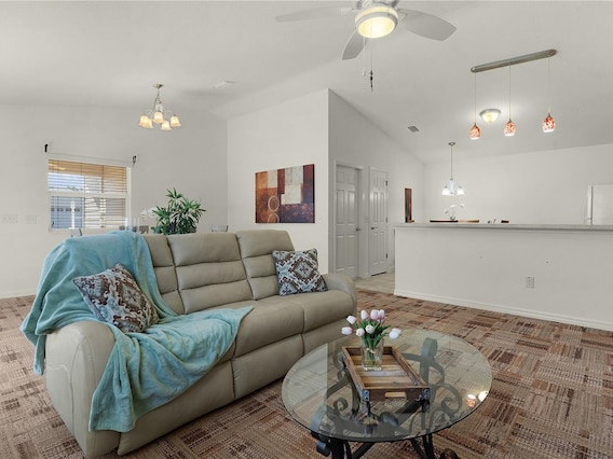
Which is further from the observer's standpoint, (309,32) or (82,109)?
(82,109)

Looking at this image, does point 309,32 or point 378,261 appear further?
point 378,261

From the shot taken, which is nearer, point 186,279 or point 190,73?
point 186,279

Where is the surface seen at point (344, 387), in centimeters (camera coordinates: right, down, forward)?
(16, 68, 151)

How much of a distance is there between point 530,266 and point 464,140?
12.4ft

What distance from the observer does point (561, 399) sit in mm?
2165

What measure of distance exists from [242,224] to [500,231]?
4.41m

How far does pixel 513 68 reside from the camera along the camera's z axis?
177 inches

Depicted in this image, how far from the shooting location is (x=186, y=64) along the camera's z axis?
417 centimetres

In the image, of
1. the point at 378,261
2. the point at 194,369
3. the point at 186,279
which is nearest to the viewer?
the point at 194,369

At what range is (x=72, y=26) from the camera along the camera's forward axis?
3.01m

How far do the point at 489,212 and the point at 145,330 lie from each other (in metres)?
7.74

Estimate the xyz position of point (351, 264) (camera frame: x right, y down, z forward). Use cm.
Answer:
(79, 62, 626)

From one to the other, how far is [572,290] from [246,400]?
3540 millimetres

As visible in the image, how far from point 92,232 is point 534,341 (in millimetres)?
5889

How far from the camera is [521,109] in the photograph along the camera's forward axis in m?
5.47

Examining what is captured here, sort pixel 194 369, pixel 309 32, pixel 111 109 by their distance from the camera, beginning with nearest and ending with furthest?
pixel 194 369 → pixel 309 32 → pixel 111 109

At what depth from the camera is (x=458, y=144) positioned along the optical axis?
729 cm

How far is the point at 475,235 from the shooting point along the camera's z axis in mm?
4345

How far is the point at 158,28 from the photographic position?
10.7 ft

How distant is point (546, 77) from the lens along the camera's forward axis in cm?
458

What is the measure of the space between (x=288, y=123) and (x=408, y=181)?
3.43m

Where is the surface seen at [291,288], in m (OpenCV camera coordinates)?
(-0.12, 0.50, 2.97)
